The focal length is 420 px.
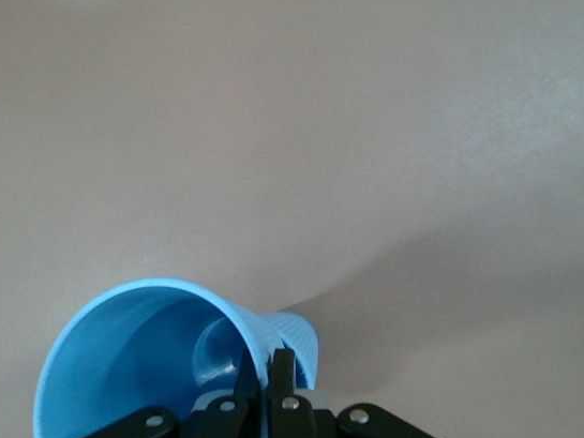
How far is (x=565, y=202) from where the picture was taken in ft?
0.976

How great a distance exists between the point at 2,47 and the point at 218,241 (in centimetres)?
30.0

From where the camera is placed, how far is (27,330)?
15.33 inches

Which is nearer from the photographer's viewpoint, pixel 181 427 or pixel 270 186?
pixel 181 427

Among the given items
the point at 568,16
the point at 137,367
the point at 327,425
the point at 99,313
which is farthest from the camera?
the point at 568,16

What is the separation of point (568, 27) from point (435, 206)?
163mm

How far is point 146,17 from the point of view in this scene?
380 mm

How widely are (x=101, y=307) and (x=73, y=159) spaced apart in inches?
11.00

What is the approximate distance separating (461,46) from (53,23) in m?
0.377

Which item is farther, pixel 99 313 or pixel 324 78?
pixel 324 78

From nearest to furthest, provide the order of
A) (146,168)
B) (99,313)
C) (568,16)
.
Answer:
(99,313) < (568,16) < (146,168)

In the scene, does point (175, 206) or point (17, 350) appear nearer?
point (175, 206)

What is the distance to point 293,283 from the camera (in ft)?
1.113

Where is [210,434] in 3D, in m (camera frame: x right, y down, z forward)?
(-0.020, 0.053, 0.101)

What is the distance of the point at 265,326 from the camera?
0.541 feet

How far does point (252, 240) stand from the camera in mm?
349

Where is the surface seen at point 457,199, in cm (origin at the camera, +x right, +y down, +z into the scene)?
(12.6, -1.5, 31.5)

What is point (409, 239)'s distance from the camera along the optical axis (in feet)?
1.053

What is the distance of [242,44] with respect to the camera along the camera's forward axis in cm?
36.0

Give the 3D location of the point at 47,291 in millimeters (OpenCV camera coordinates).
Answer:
(-228, 68, 387)

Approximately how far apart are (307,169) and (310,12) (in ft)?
0.440

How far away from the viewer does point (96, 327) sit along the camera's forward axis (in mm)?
165

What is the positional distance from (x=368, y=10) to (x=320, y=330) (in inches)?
10.37
